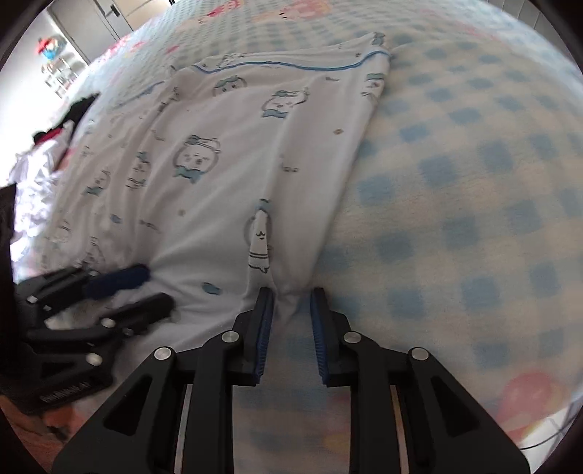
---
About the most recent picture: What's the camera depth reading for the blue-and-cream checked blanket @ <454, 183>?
The camera sees the blue-and-cream checked blanket @ <454, 183> at a depth of 8.2 cm.
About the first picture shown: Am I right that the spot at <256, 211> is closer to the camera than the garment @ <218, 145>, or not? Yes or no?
yes
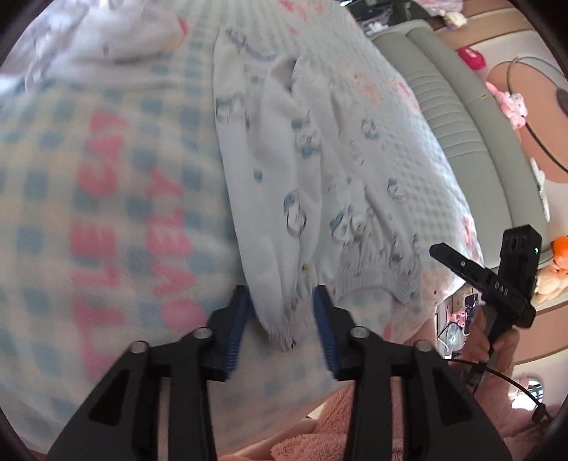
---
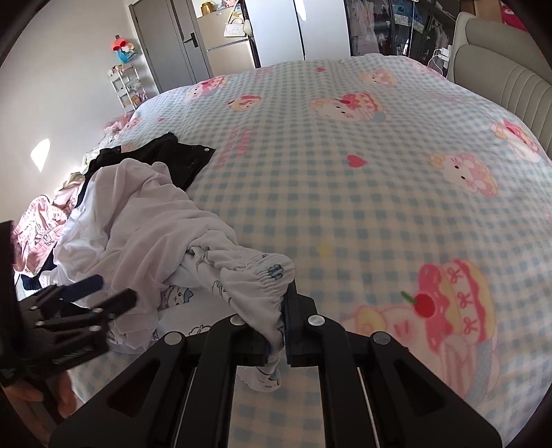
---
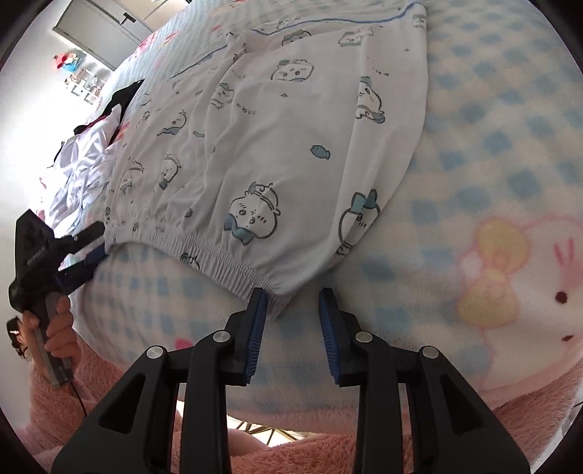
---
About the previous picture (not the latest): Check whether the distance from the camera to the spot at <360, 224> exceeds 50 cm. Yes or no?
no
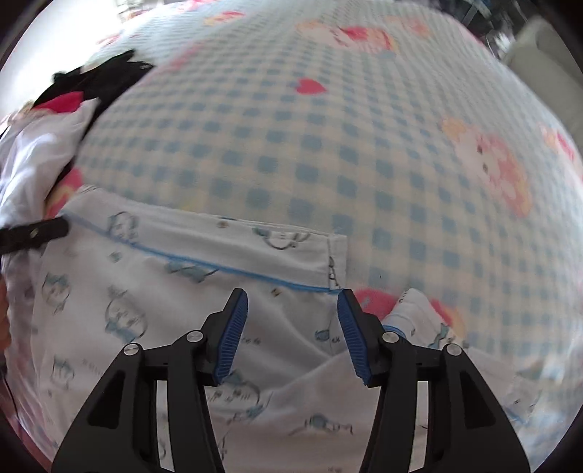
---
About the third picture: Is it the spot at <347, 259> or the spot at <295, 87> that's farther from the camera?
Between the spot at <295, 87> and the spot at <347, 259>, the one that lies farther from the camera is the spot at <295, 87>.
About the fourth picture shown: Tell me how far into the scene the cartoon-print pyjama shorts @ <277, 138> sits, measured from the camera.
Looking through the camera, the cartoon-print pyjama shorts @ <277, 138> is about 14.9 cm away.
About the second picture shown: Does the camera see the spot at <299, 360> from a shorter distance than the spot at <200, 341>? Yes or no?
no
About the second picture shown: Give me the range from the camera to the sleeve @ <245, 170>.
Relative to the camera, the sleeve @ <245, 170> sits at a depth of 14.2 cm.
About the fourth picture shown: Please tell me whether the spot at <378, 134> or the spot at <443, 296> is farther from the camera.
Looking at the spot at <378, 134> and the spot at <443, 296>, the one further back is the spot at <378, 134>.
